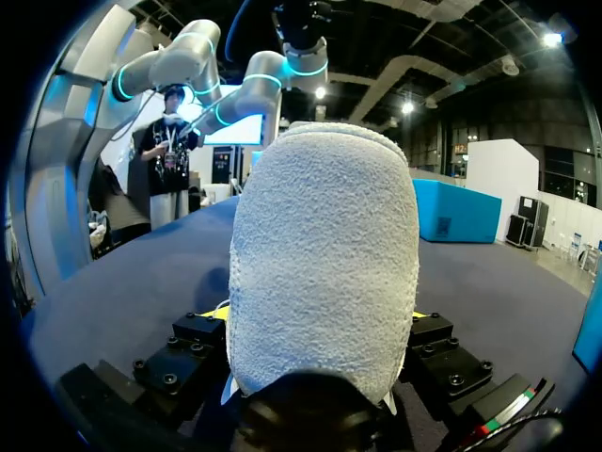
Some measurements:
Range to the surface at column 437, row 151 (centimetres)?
Looks like 537.8 centimetres.
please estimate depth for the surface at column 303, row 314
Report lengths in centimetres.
The camera is 5.1 centimetres from the surface at column 303, row 314.
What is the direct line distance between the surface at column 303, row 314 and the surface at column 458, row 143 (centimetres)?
Close to 696.8 centimetres.
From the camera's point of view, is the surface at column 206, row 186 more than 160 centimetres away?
yes
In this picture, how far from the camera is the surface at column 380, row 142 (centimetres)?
That's 6.5 centimetres.
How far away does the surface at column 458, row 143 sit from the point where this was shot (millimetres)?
I'd estimate 4543 millimetres.
